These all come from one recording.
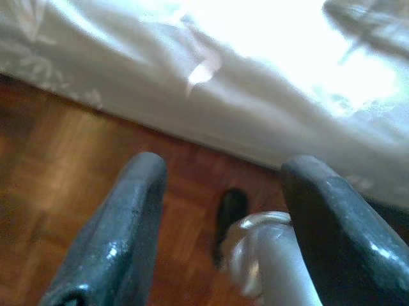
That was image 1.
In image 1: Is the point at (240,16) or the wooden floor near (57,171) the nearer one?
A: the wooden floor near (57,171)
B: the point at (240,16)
B
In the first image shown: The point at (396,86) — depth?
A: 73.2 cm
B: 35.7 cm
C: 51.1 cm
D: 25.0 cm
D
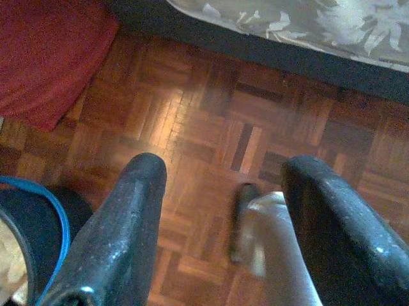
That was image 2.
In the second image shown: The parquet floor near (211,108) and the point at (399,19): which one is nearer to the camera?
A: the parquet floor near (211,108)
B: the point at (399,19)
B
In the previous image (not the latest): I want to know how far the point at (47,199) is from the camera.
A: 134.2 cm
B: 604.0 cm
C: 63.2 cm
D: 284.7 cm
C
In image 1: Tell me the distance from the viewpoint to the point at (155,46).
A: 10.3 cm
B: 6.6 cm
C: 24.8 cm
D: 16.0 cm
C
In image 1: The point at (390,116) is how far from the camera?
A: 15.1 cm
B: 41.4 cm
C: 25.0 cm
C
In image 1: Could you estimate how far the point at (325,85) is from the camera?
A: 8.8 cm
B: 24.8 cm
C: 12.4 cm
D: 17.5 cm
B
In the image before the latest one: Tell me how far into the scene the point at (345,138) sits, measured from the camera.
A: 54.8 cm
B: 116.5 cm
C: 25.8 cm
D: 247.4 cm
C
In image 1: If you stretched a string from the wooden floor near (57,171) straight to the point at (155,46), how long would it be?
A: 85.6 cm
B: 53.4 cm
B
